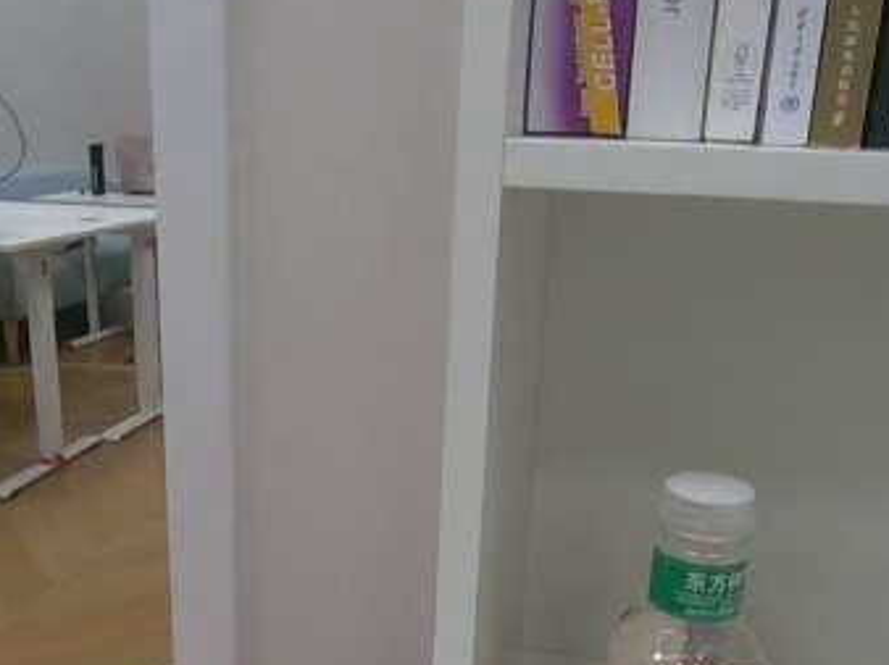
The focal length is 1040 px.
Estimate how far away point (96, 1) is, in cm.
472.1
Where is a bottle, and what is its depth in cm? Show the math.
Pixel: (687, 632)
Edge pixels: (616, 625), (753, 638)
Size in pixels = √((753 - 616)² + (638 - 625)²) = 138 px
True size ≈ 6.0 cm
Distance from the camera = focal length × true size / size in pixels = 1040 × 6.0 / 138 = 45.2 cm
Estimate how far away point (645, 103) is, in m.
0.428
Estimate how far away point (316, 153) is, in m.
0.663
